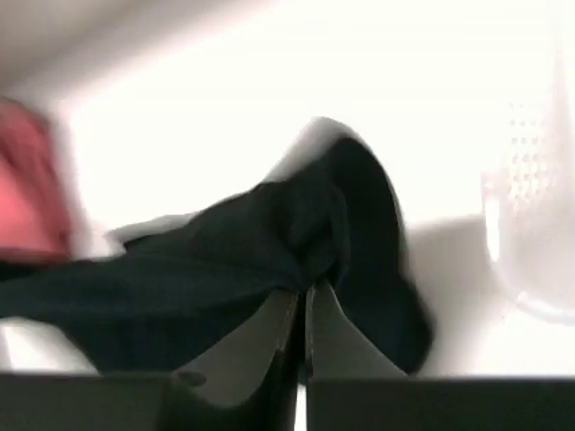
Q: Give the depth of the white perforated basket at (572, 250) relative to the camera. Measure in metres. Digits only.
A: 0.375
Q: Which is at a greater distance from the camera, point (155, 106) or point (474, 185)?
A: point (155, 106)
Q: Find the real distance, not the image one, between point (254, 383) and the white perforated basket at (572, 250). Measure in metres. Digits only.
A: 0.372
